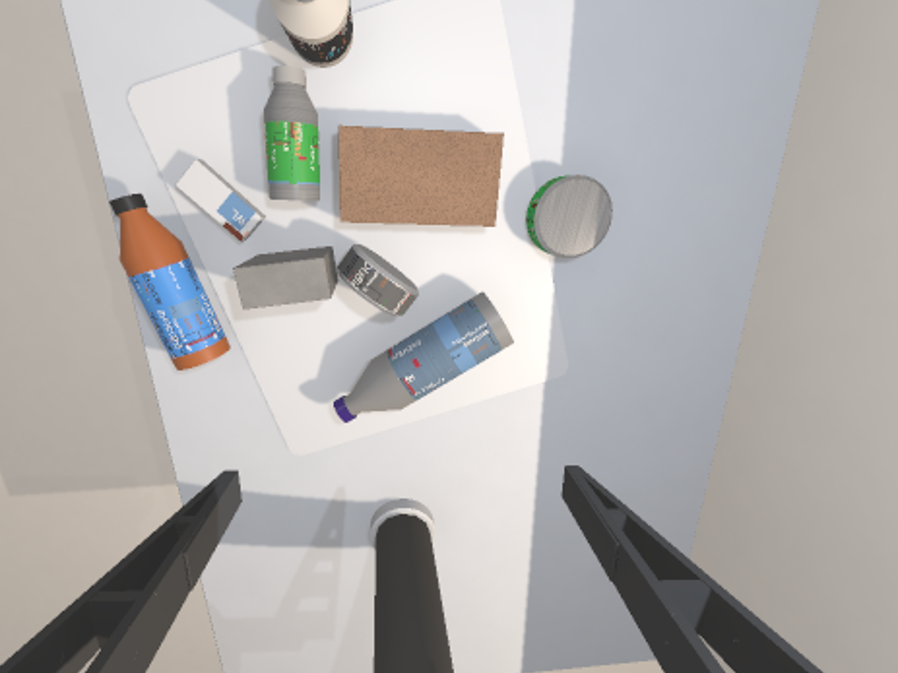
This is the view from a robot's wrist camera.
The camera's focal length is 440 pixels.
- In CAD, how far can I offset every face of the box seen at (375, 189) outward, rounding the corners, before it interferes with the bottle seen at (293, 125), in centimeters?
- About 2 centimeters
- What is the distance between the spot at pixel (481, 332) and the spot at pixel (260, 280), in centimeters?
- About 23 centimeters
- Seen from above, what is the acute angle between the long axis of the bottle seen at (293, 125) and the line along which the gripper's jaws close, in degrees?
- About 88°
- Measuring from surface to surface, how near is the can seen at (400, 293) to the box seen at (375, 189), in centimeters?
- About 2 centimeters
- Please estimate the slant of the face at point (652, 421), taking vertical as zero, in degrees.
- About 90°
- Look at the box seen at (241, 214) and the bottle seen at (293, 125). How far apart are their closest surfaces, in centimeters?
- About 2 centimeters
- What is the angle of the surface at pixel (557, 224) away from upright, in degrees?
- About 90°
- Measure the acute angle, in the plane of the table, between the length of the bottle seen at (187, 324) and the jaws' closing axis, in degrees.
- About 74°
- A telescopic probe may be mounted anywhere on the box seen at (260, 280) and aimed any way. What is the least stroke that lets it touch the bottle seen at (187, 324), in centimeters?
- About 5 centimeters
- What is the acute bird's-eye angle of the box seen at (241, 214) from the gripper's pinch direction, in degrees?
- About 44°
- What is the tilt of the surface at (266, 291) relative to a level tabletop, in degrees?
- About 0°
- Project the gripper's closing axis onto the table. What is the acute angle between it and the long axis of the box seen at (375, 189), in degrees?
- About 2°
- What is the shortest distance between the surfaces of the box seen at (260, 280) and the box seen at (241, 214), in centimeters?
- About 2 centimeters
